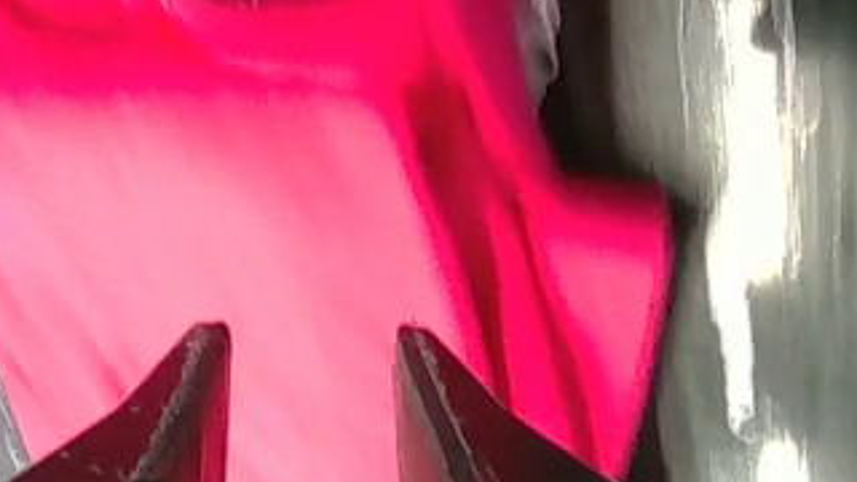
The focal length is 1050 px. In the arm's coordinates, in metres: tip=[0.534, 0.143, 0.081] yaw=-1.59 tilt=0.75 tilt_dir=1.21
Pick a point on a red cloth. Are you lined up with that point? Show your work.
Red cloth: pixel (145, 151)
Where the gripper would land, going straight down: (499, 189)
Offset right in the image ≈ -0.083 m
Offset up in the image ≈ -0.023 m (measured parallel to the ground, though from here the point appears above the landing spot)
Image right, in the arm's axes = (cos(yaw), sin(yaw)) = (cos(-1.59), sin(-1.59)) = (-0.019, -1.000)
Image up, in the arm's axes = (-sin(yaw), cos(yaw)) = (1.000, -0.019)
Move = offset right × image right + offset up × image up = -0.083 × (-0.019, -1.000) + (-0.023) × (1.000, -0.019) = (-0.021, 0.083) m
Goal = tip + move = (0.534, 0.143) + (-0.021, 0.083) = (0.513, 0.226) m
Length of the move = √((-0.021)² + 0.083²) = 0.086 m
Lined up (within 0.02 m)? 0.086 ≥ 0.02, so no
